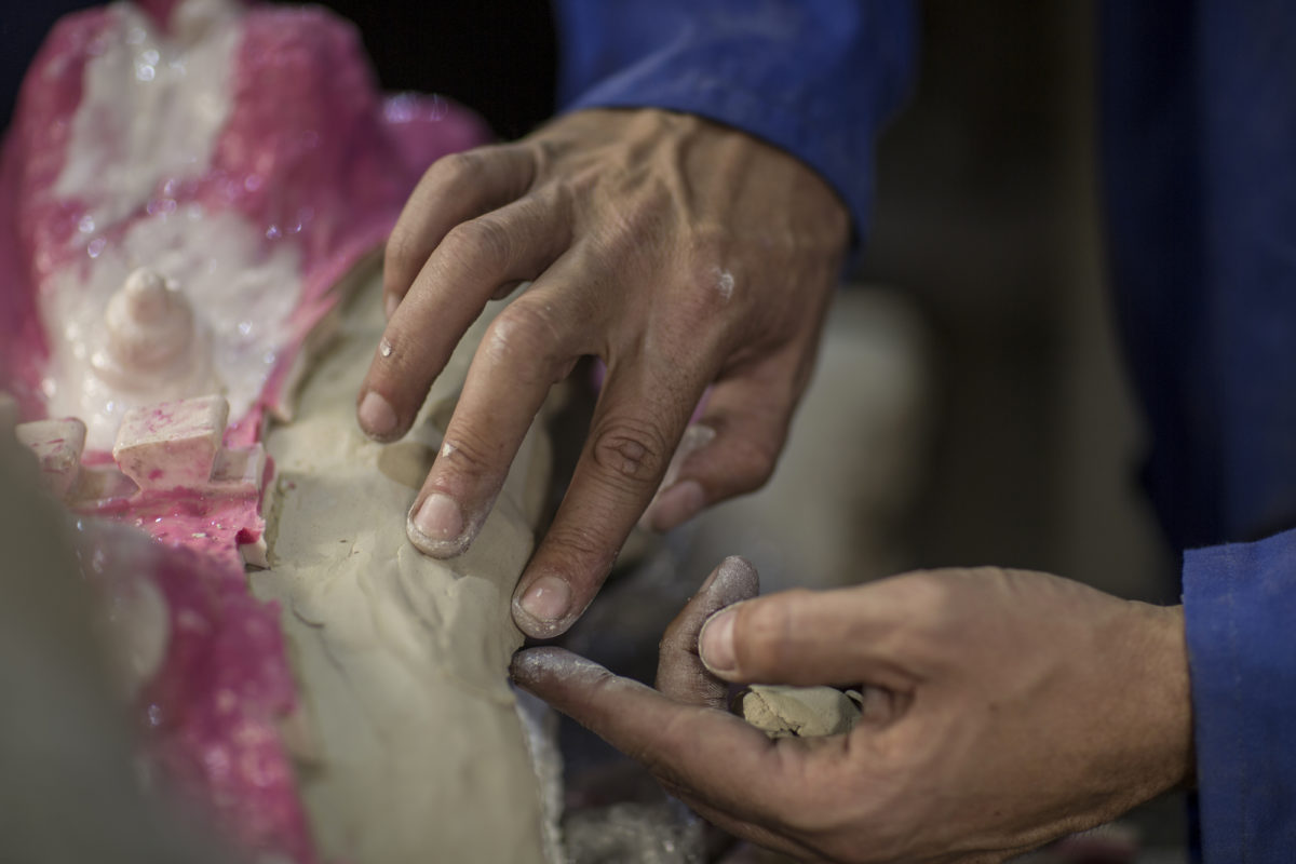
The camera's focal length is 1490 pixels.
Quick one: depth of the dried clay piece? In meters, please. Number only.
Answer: 0.394
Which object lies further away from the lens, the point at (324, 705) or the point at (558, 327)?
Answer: point at (558, 327)
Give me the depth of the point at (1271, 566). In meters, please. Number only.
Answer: 0.385
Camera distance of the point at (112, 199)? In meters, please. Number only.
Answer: 0.495
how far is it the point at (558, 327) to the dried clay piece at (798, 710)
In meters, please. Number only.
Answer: 0.123
